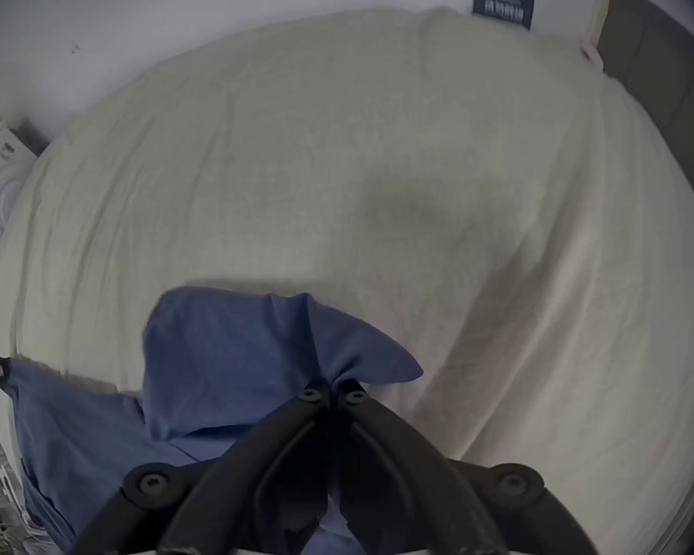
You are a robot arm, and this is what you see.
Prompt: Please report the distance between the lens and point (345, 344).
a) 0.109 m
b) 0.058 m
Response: a)

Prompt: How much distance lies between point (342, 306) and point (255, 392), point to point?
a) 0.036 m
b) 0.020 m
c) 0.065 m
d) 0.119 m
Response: c)

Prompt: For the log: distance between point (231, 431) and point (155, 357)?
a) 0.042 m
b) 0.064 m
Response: b)

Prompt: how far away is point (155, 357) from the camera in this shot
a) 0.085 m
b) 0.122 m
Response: b)

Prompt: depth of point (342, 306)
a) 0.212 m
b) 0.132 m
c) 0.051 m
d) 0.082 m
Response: b)

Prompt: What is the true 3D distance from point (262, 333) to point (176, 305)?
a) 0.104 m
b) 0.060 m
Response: b)

